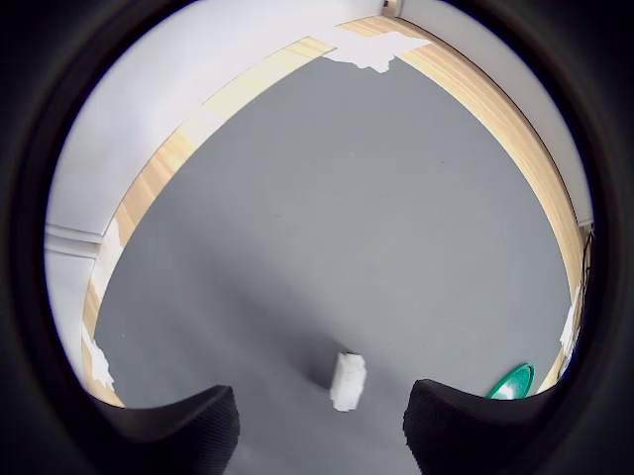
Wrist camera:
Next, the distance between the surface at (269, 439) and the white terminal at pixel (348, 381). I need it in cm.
7.7 centimetres
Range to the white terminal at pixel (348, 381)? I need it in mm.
108 millimetres
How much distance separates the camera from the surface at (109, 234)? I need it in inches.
5.5 inches
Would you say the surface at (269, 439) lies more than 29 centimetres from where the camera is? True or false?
False
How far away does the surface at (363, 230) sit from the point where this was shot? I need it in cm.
13.8 centimetres
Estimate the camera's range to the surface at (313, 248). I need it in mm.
137 millimetres
